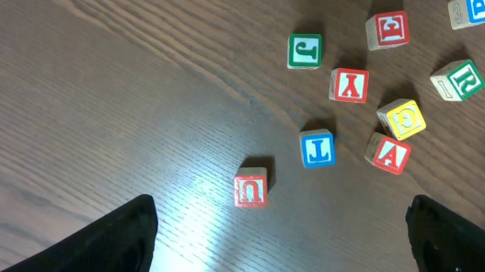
Measure how far the blue block at (483, 4) is from the gripper's fingertips.
[1] 50.7 centimetres [2] 29.1 centimetres
2
Please estimate how far the yellow block at (405, 119) lies ahead of the gripper tips along its pointing axis.
[1] 12.4 centimetres [2] 17.7 centimetres
2
My fingers vs the yellow block at (405, 119): how far apart, left to right?
[1] right: 11.8 centimetres [2] left: 11.8 centimetres
1
